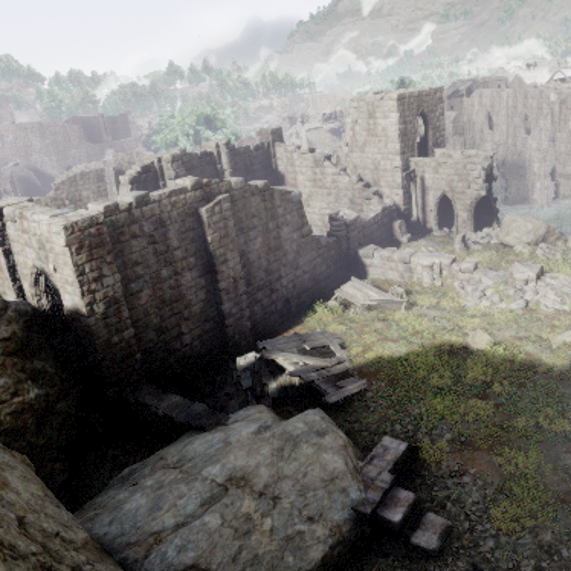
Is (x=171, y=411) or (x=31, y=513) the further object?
(x=171, y=411)

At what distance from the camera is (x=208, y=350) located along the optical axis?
68.0 ft

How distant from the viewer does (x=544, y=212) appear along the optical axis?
1748 inches

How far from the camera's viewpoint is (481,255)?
25.8 meters

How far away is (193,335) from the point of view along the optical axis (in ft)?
65.7

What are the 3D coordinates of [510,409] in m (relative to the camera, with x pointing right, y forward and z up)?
(6.85, 14.34, -3.74)

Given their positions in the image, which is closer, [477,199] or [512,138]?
[477,199]

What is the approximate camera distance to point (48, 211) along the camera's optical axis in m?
17.0

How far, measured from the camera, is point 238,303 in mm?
20971

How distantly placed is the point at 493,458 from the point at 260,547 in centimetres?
618

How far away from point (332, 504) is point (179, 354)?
996 cm

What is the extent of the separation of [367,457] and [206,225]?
10470mm

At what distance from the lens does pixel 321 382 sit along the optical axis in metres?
16.9

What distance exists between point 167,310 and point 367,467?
9754 millimetres

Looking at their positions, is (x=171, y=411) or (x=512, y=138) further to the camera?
(x=512, y=138)

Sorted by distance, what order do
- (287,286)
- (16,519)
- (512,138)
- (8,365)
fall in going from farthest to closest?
1. (512,138)
2. (287,286)
3. (8,365)
4. (16,519)

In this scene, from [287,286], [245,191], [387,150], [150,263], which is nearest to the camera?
[150,263]

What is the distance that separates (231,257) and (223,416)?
22.7 feet

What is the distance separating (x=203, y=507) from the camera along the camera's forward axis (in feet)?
38.5

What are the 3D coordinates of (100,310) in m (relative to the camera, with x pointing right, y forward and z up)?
(-5.69, 16.57, -0.69)

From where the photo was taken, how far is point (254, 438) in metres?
13.0

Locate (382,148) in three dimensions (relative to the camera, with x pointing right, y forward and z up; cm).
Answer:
(708, 3401, 997)

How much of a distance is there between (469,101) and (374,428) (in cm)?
6685
